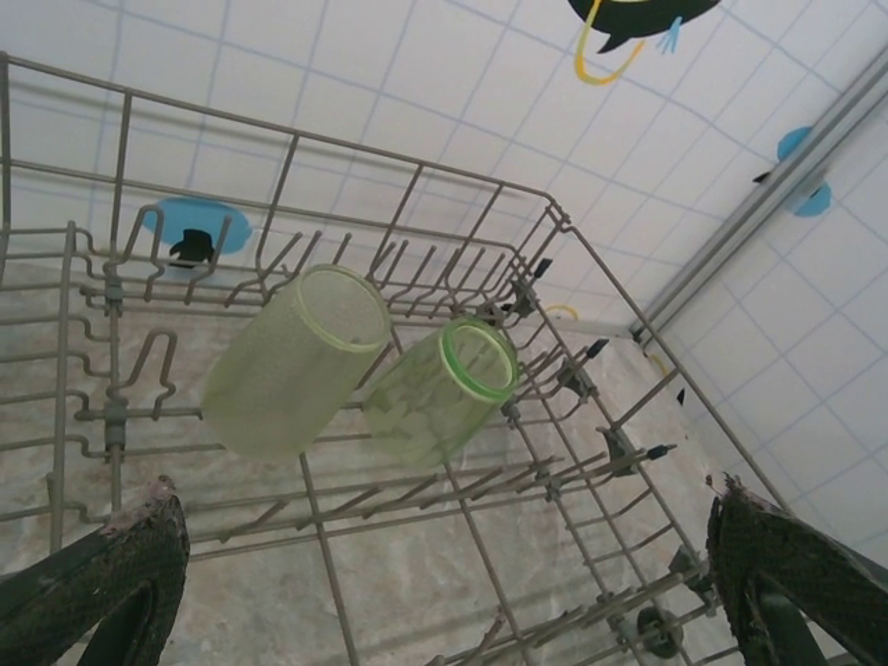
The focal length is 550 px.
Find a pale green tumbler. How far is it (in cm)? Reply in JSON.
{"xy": [448, 385], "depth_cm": 34.1}
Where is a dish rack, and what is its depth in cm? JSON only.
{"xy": [115, 332], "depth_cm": 35.7}
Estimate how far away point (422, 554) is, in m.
0.389
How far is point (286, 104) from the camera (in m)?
0.434
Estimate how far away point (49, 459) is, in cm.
32.1
